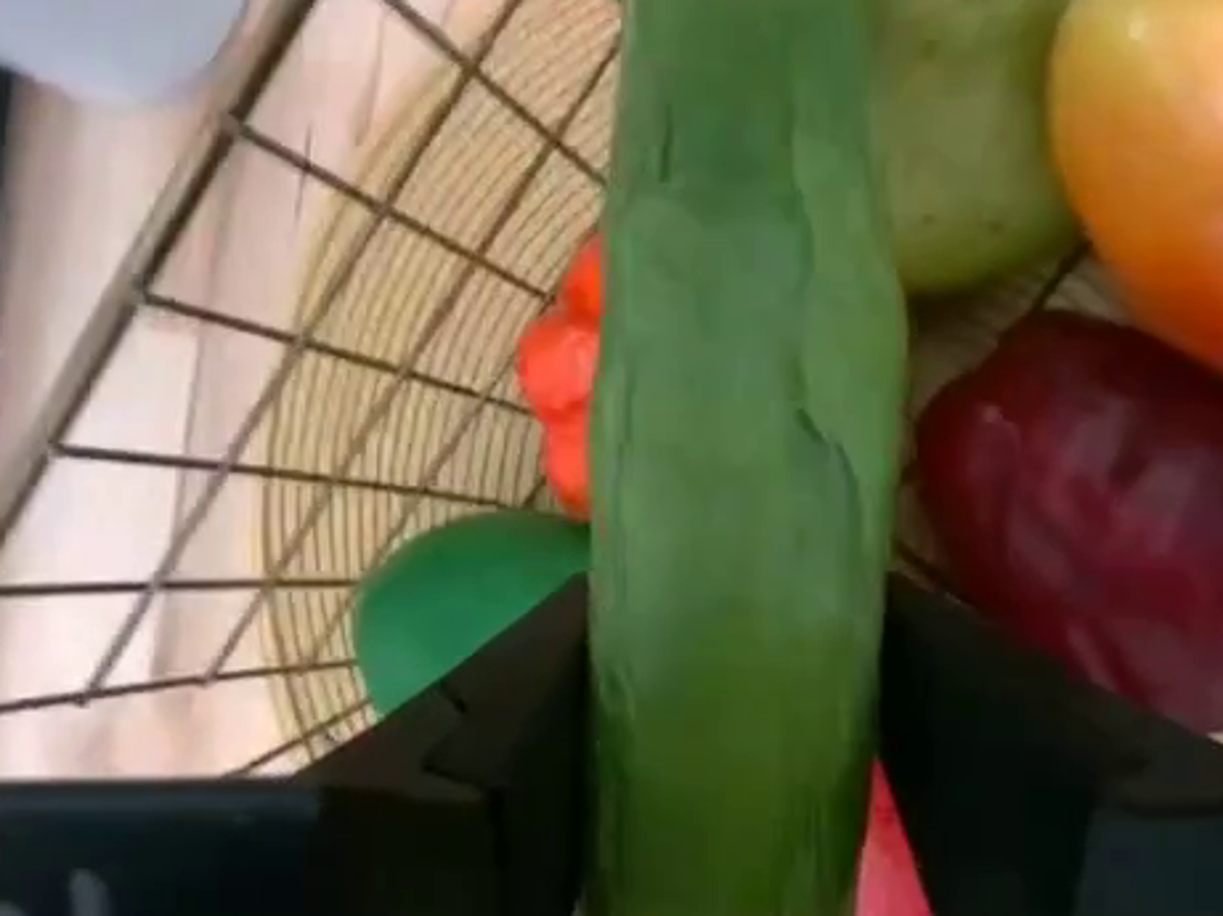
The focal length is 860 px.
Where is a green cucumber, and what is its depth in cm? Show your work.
Position in the image: (749, 428)
Edges: (595, 451), (897, 457)
Apparent span = sqrt((897 - 595)**2 + (457 - 451)**2) = 302 px
True span ~ 2.8 cm
Depth = focal length * true span / apparent span = 860 * 2.8 / 302 = 8.0 cm
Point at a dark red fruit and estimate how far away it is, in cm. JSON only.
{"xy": [1147, 511], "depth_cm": 14.0}
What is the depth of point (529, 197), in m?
0.251
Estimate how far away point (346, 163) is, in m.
0.270
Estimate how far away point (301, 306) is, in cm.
27.4
